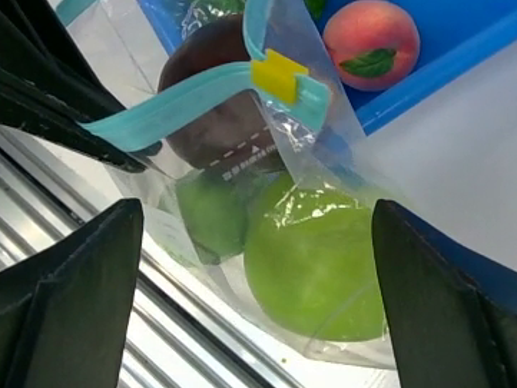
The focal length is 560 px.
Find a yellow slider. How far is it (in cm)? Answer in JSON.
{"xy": [281, 76], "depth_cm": 14.9}
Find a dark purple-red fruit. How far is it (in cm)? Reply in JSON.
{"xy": [215, 122], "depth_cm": 16.7}
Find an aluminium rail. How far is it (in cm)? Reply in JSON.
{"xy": [215, 360], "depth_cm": 48.2}
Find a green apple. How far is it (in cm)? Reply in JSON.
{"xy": [317, 259], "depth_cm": 19.0}
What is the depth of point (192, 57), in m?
0.201
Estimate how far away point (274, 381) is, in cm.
46.8
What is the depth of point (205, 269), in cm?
19.9
